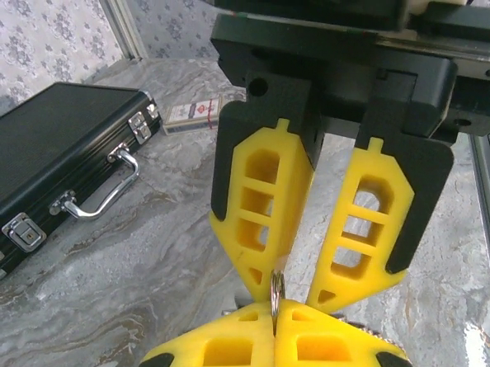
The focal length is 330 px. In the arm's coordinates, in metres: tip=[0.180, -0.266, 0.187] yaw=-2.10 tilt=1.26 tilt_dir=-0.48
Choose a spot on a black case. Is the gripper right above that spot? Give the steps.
Black case: at (59, 136)
Where the gripper would land: below the image
Offset right in the image ≈ -0.281 m
Offset up in the image ≈ 0.300 m
Image right, in the arm's axes = (cos(yaw), sin(yaw)) = (cos(-2.10), sin(-2.10)) = (-0.505, -0.863)
Image up, in the arm's axes = (-sin(yaw), cos(yaw)) = (0.863, -0.505)
Move = offset right × image right + offset up × image up = -0.281 × (-0.505, -0.863) + 0.300 × (0.863, -0.505) = (0.401, 0.091) m
New position = tip + move = (0.180, -0.266) + (0.401, 0.091) = (0.581, -0.175) m
Length of the move = √(0.401² + 0.091²) = 0.411 m
Lined up (within 0.02 m)? 0.411 ≥ 0.02, so no
